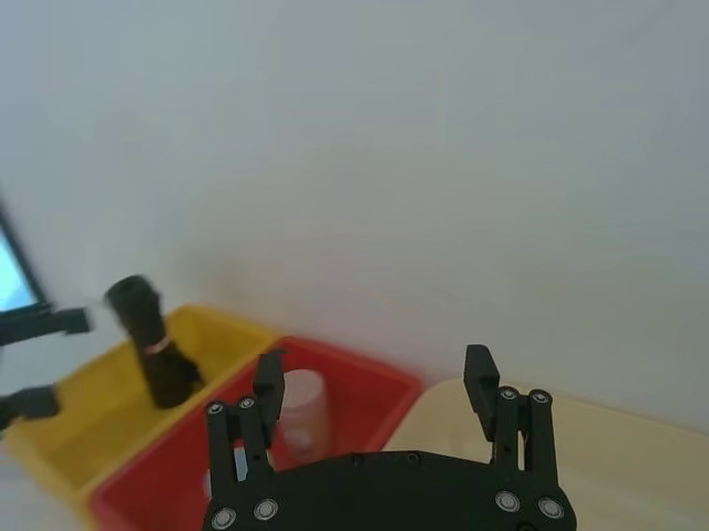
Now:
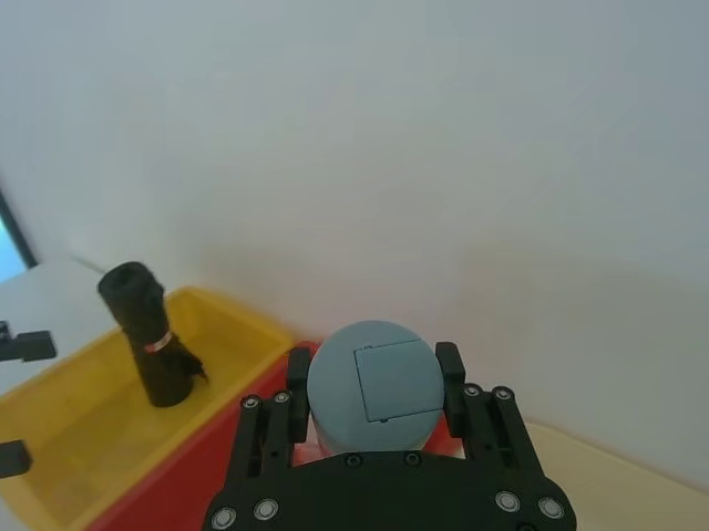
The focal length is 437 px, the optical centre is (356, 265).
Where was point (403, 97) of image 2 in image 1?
[333, 112]
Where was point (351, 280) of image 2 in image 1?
[318, 273]
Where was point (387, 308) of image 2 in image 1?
[349, 293]
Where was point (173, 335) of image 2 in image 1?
[171, 341]
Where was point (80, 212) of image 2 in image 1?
[93, 254]
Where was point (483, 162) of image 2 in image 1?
[397, 152]
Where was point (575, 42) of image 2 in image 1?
[440, 53]
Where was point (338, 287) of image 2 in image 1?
[309, 282]
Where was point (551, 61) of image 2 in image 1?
[428, 69]
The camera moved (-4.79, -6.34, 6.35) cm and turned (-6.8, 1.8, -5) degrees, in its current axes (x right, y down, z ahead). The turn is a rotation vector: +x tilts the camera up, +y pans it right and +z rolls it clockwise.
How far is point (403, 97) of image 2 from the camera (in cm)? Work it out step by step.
Match in image 1: (333, 112)
Lens distortion: small
Corrected for the turn = (333, 112) rotated by (6.8, -1.8, 5) degrees = (334, 49)
Shift in x = 334 − 403 = -69 px
Pixels from centre = 334 − 356 = -22 px
Depth = (focal length × move right − pixels from centre × move ahead) / shift = (437 × (-4.79) − (-22) × 6.35) / (-69) = (-2093.23 − (-139.7)) / (-69) = -1953.53 / (-69) = 28.3 cm
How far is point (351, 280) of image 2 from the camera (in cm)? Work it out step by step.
Match in image 1: (318, 273)
Lens distortion: small
Corrected for the turn = (318, 273) rotated by (6.8, -1.8, 5) degrees = (306, 217)
Shift in y = 217 − 280 = -63 px
Pixels from centre = 217 − 265 = -48 px
Depth = (focal length × move down − pixels from centre × move ahead) / shift = (437 × (-6.34) − (-48) × 6.35) / (-63) = (-2770.58 − (-304.8)) / (-63) = -2465.78 / (-63) = 39.1 cm
